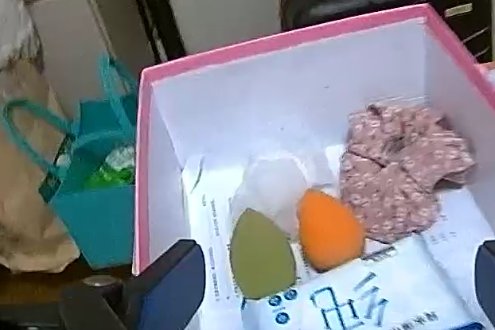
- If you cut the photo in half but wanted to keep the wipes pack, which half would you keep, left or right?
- right
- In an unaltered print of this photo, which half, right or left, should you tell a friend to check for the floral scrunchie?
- right
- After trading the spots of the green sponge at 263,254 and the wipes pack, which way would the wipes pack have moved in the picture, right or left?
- left
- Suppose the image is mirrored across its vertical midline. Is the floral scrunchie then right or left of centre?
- left
